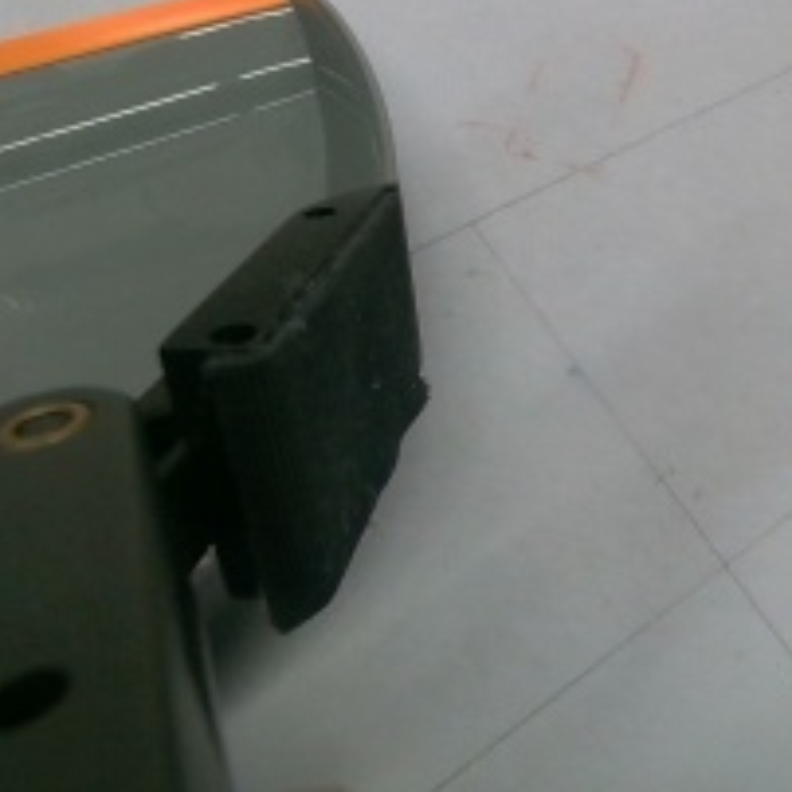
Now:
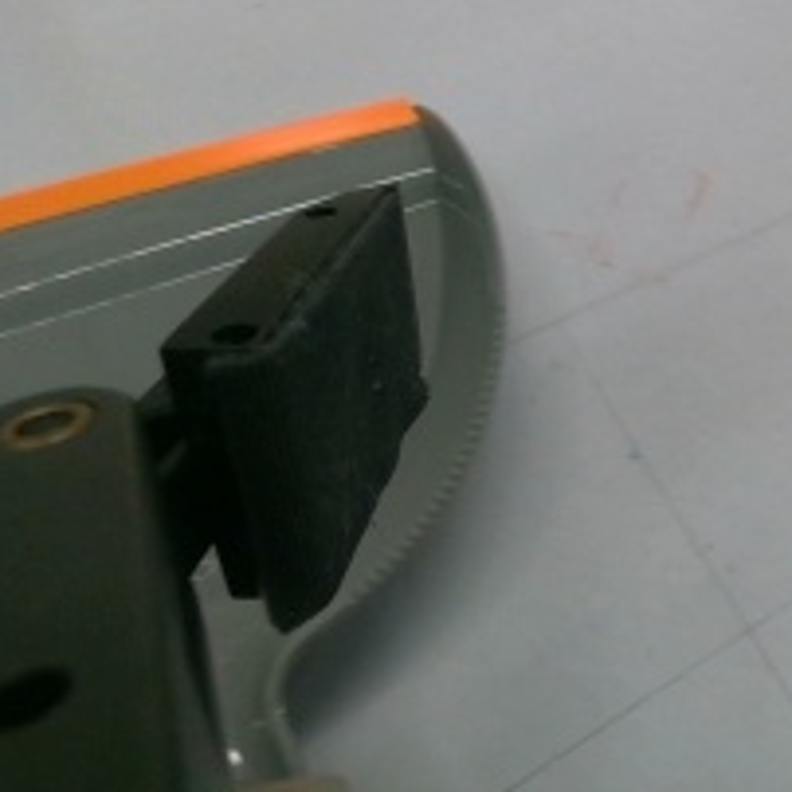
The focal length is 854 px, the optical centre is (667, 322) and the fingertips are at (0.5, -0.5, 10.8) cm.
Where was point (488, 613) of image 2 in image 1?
[410, 568]
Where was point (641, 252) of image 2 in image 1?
[567, 141]
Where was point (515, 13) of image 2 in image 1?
out of view
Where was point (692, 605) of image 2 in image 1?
[655, 542]
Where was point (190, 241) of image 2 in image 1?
[44, 139]
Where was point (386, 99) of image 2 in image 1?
out of view
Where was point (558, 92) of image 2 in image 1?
out of view
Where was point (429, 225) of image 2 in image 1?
[308, 117]
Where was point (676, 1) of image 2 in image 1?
out of view
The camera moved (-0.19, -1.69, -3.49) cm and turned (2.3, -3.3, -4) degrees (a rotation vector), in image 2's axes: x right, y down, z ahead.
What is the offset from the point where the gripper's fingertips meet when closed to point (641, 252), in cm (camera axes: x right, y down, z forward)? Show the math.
In image 1: (567, 141)
Lens distortion: small
Corrected for the turn = (567, 141) rotated by (-2.3, 3.3, 4) degrees = (629, 173)
Shift in y = 173 - 252 = -79 px
Pixels from centre = 173 - 322 = -149 px
Depth = (focal length · move down - pixels from centre · move ahead) / shift = (854 · (-1.69) - (-149) · (-3.49)) / (-79) = (-1443.26 - 520.01) / (-79) = -1963.27 / (-79) = 24.9 cm
Right of the camera = (x - centre x) · depth / focal length = (641 - 667) · 24.9 / 854 = -0.8 cm
Down from the camera = (y - centre y) · depth / focal length = (252 - 322) · 24.9 / 854 = -2.0 cm
From the fingertips = (right, down, depth) - fingertips = (-0.8, -2.0, 24.9) - (0.5, -0.5, 10.8) = (-1.3, -1.5, 14.1) cm
Between the fingers? no
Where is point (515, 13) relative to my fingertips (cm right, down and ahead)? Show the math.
In image 1: out of view, so can't triangulate
Depth by eye ≈ 28.2 cm
Right of the camera = (x - centre x) · depth / focal length = (515 - 667) · 28.2 / 854 = -5.0 cm
Down from the camera = (y - centre y) · depth / focal length = (13 - 322) · 28.2 / 854 = -10.2 cm
From the fingertips = (right, down, depth) - fingertips = (-5.0, -10.2, 28.2) - (0.5, -0.5, 10.8) = (-5.5, -9.7, 17.4) cm
Between the fingers? no
